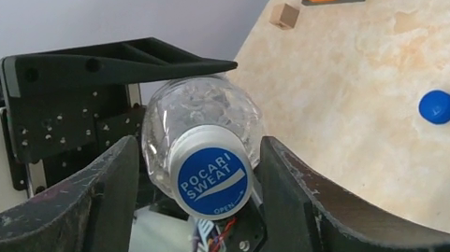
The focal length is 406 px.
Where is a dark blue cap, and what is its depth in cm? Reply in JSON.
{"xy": [437, 105], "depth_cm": 35.8}
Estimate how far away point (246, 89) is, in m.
0.691
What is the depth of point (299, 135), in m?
0.525
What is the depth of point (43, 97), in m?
0.230
